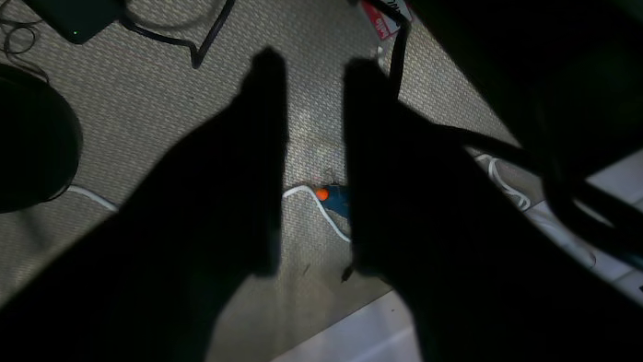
Prompt: the depth at the spot at (480, 118)?
Response: 88cm

Prompt: the depth at the spot at (49, 181)?
Response: 67cm

Prompt: the depth at the spot at (310, 87)?
Response: 71cm

Prompt: the depth at the spot at (174, 118)?
Response: 69cm

Prompt: the depth at the spot at (69, 115)?
Response: 63cm

